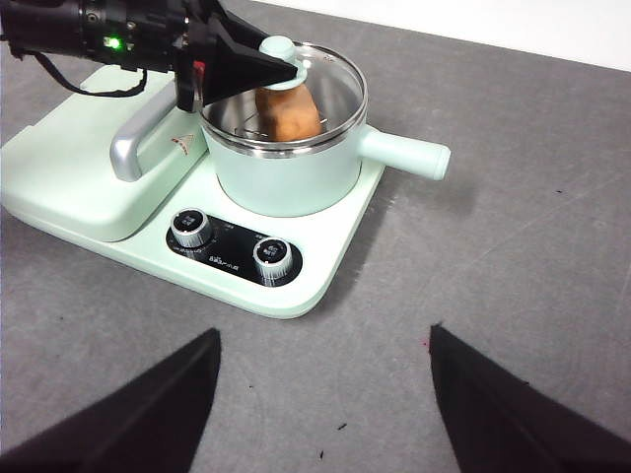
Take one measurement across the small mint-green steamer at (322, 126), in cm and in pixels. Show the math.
Physical size ≈ 15.7 cm
Endpoints: (300, 43), (341, 198)
Apparent size = √((341 − 300)² + (198 − 43)²) = 160 px
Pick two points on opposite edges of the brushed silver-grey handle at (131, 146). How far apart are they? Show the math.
Physical size ≈ 9.2 cm
Endpoints: (117, 178), (157, 92)
Apparent size = √((157 − 117)² + (178 − 92)²) = 95 px
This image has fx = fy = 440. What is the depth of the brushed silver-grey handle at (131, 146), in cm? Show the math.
Depth = focal length × physical size ÷ apparent size = 440 × 9.2 ÷ 95 = 42.6 cm
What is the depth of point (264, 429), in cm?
36.5
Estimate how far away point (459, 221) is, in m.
0.496
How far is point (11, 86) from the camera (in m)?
0.650
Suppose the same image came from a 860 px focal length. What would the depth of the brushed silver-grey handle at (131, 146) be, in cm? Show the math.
Depth = focal length × physical size ÷ apparent size = 860 × 9.2 ÷ 95 = 83.3 cm
